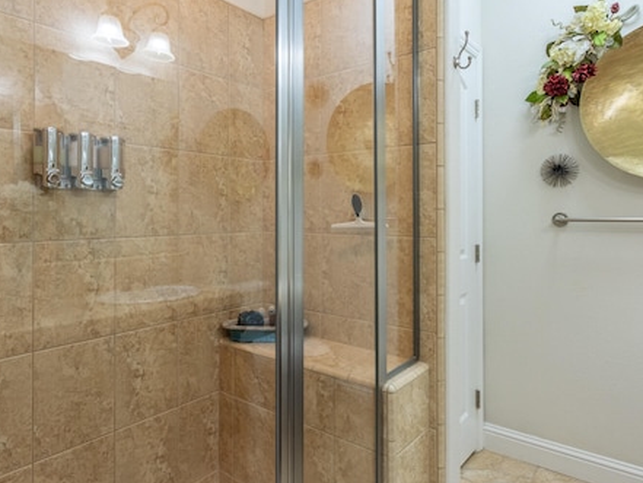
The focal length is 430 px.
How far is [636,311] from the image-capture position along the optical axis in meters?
1.85

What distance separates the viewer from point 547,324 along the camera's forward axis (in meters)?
2.05

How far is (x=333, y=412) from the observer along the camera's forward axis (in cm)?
134

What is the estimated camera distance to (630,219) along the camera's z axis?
181cm

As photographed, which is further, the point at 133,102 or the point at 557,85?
the point at 557,85

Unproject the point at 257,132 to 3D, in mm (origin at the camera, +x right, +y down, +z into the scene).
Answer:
(-222, -377, 1457)

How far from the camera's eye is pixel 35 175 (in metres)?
1.30

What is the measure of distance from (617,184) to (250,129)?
1543 millimetres

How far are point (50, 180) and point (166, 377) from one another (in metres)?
0.80

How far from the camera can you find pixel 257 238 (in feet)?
4.75

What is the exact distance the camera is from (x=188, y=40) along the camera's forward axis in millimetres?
1569

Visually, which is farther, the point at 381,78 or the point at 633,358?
the point at 633,358

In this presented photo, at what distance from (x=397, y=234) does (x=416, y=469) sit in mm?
782

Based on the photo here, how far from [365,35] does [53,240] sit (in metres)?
1.21

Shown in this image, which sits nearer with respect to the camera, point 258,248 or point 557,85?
point 258,248

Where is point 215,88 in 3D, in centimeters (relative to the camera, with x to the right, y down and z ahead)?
(-41, -59, 162)

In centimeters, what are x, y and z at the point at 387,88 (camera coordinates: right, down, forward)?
(22, -52, 144)

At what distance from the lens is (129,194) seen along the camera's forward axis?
1.50 m

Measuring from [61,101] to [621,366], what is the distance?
7.80ft

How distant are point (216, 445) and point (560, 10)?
2340 mm

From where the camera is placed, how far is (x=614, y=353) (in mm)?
1903
